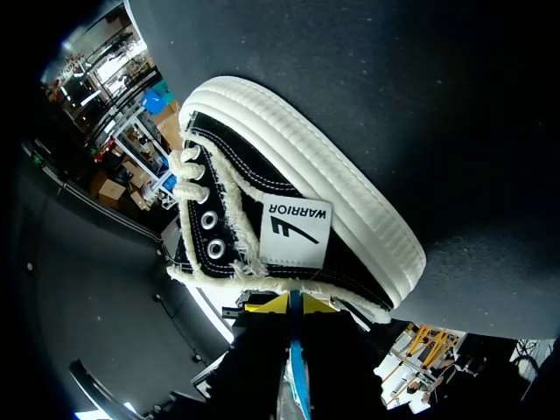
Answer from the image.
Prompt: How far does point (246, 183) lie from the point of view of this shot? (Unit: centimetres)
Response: 10.0

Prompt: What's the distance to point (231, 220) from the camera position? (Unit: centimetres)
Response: 9.8

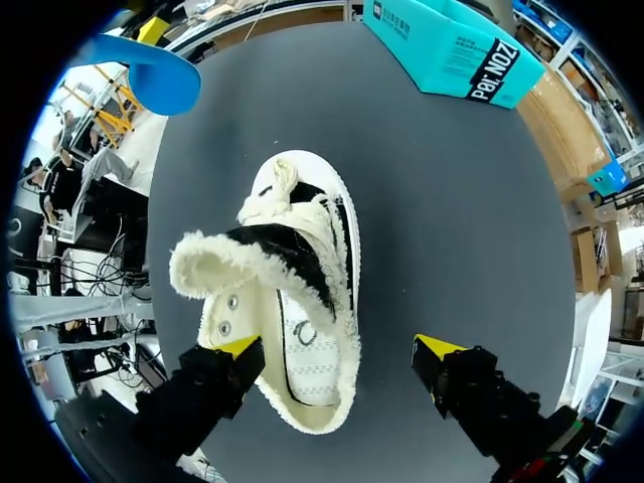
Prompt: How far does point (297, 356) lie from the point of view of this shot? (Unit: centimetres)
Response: 18.2

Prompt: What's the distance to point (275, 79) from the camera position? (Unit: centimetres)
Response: 24.5

